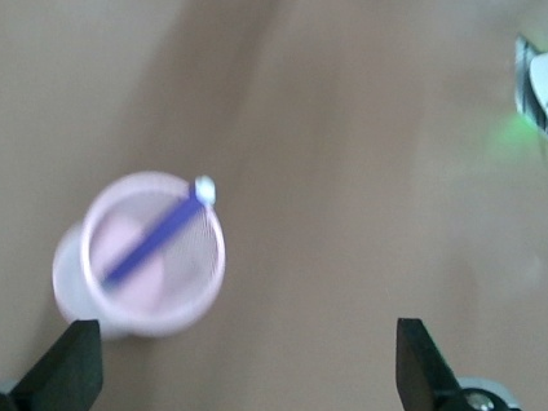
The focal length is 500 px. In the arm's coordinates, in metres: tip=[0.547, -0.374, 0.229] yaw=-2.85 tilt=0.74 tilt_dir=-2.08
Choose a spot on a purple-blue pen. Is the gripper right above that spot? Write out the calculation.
Purple-blue pen: pixel (202, 191)
Spot straight below the gripper: (84, 343)
Gap right in the picture ≈ 0.030 m
Gap up in the picture ≈ 0.082 m
Picture right, in the arm's axes = (cos(yaw), sin(yaw)) = (cos(-2.85), sin(-2.85)) = (-0.958, -0.287)
Picture up, in the arm's axes = (-sin(yaw), cos(yaw)) = (0.287, -0.958)
Move = gap right × picture right + gap up × picture up = 0.030 × (-0.958, -0.287) + 0.082 × (0.287, -0.958) = (-0.005, -0.087) m
Goal = tip + move = (0.547, -0.374) + (-0.005, -0.087) = (0.542, -0.461) m
Distance to move = √((-0.005)² + (-0.087)²) = 0.087 m
Lined up (within 0.02 m)? 0.087 ≥ 0.02, so no
